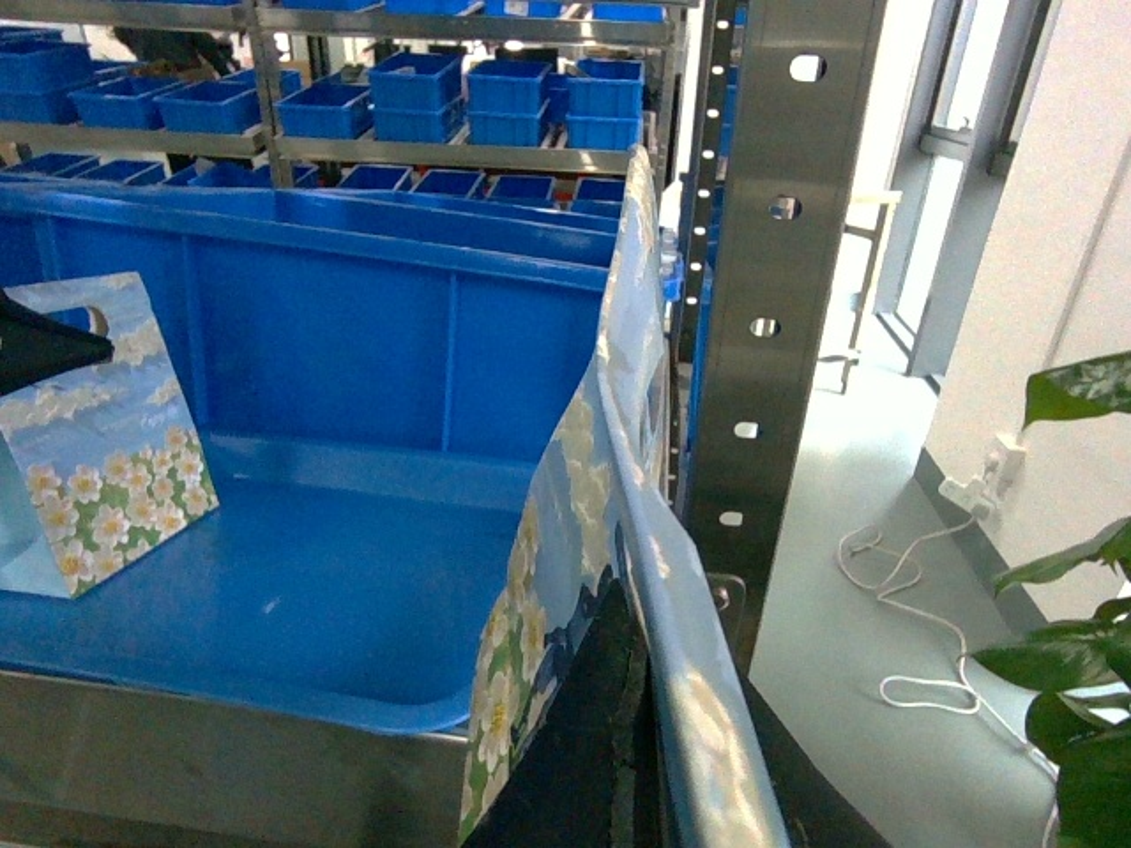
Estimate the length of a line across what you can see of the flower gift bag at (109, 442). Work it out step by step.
Actual size ≈ 16.6 cm
Opposite edges: (109, 276), (109, 576)
Size in pixels = 576 − 276 = 300 px
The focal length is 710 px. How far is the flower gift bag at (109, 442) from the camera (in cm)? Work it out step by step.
Distance from the camera = focal length × actual size ÷ size in pixels = 710 × 16.6 ÷ 300 = 39.3 cm
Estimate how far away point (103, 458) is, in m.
0.379
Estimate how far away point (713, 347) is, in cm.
30.9
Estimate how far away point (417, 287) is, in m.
0.470
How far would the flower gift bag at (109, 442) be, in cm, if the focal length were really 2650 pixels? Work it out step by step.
Distance from the camera = focal length × actual size ÷ size in pixels = 2650 × 16.6 ÷ 300 = 146.6 cm
